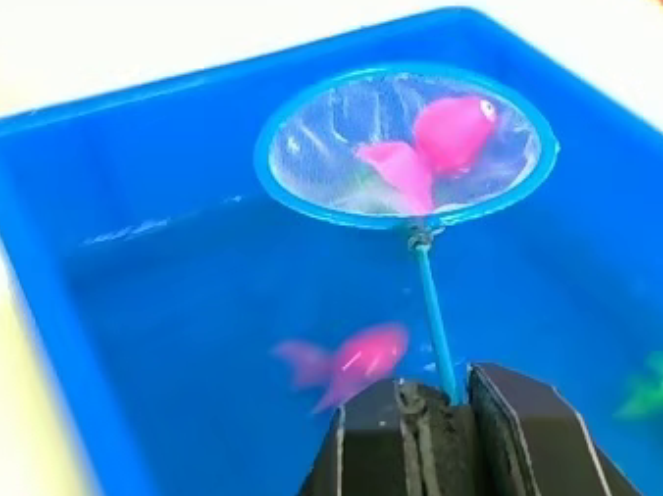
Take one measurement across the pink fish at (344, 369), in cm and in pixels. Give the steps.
Real span ≈ 3.1 cm
Opposite edges: (294, 378), (398, 360)
Span in pixels = sqrt((398 - 294)^2 + (378 - 360)^2) = 106 px
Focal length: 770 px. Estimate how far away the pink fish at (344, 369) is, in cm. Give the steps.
Depth = focal length * real span / span in pixels = 770 * 3.1 / 106 = 22.5 cm
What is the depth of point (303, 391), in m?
0.223
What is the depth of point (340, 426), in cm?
7.6
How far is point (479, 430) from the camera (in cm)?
8.0
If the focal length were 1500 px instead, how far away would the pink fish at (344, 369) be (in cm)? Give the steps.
Depth = focal length * real span / span in pixels = 1500 * 3.1 / 106 = 43.9 cm
